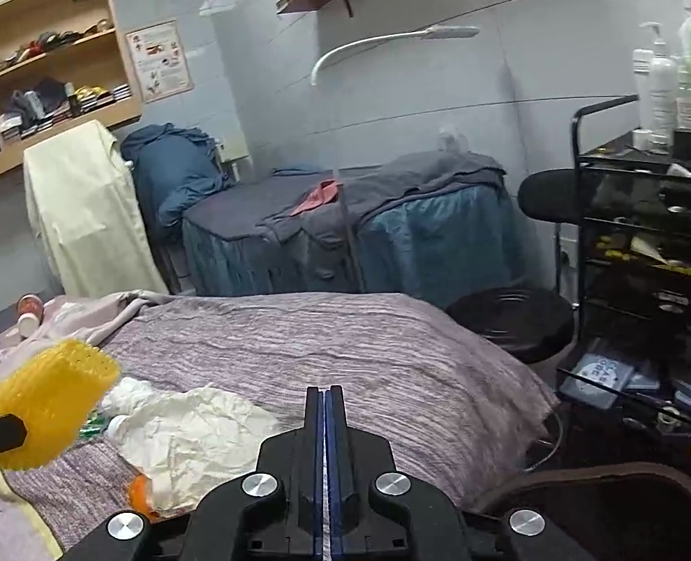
Given point 95,190 and point 363,415, return the one closer to the camera.
point 363,415

What's the camera depth reading for point 96,292? Measure in inches.
~61.0in

What is the depth value of point 146,110? Measure in inches.
~103.3in

Can you tell how far point 391,406 is from the camera? Measure in inches.
~13.3in

How far into the scene is point 446,429, counting from the camera? Measure in inches.
~12.4in

What depth would a depth sensor at the camera report for point 527,397? Measure in inches.
~16.6in

